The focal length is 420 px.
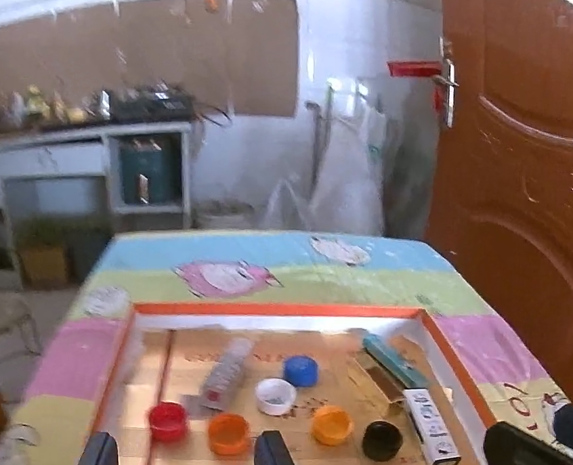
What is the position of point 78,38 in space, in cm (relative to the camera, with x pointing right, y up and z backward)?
(-97.8, 107.9, -181.7)

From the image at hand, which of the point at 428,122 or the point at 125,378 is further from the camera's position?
the point at 428,122

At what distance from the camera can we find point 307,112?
211.8cm

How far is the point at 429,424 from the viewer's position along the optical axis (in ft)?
0.931

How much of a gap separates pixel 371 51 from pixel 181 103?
1121 millimetres

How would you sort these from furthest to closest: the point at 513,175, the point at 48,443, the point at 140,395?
1. the point at 513,175
2. the point at 140,395
3. the point at 48,443

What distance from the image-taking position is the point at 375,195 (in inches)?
60.50

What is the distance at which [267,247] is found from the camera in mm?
629

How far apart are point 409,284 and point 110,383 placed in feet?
1.353

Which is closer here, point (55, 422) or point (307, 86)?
point (55, 422)

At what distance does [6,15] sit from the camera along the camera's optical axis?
1.685 meters

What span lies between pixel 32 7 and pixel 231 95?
119.3cm

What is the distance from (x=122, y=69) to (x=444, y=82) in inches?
61.91

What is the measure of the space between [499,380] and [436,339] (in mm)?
86

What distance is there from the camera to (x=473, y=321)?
1.577ft

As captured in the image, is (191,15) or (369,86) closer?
(191,15)

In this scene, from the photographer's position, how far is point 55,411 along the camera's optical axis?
26.0cm

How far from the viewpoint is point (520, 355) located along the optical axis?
42.0 centimetres

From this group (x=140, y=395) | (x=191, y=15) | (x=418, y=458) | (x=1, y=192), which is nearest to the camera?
(x=418, y=458)

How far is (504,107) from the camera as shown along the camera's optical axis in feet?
2.679

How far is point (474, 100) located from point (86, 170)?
1423 mm

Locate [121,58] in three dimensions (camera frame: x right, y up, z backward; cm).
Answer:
(-76.6, 93.6, -189.3)

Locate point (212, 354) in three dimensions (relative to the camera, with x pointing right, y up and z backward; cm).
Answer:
(-6.6, -11.0, -35.9)
